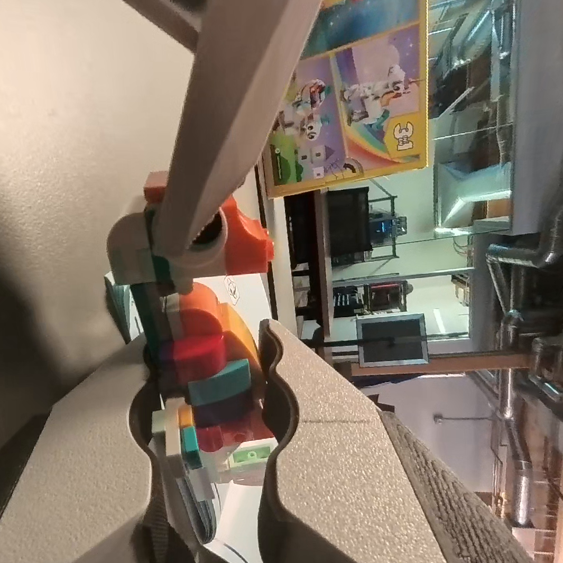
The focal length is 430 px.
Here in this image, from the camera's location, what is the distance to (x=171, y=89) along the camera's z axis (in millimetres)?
209

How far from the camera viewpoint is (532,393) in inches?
195.43

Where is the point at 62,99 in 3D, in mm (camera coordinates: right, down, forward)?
(-61, -49, 119)

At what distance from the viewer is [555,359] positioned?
16.142 feet

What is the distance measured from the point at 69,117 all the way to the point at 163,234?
0.210ft

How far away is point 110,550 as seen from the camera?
56mm

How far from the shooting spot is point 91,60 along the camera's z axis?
0.458 ft

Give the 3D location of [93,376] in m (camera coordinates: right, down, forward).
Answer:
(-0.047, 0.023, 0.097)

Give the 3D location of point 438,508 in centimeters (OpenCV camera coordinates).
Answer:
(2.6, 3.9, 7.1)

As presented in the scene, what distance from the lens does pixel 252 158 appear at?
8.3 cm

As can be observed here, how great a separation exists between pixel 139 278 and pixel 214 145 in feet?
0.114

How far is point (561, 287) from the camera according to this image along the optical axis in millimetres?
5132

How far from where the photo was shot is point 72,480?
0.067m

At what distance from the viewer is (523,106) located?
473.1 cm
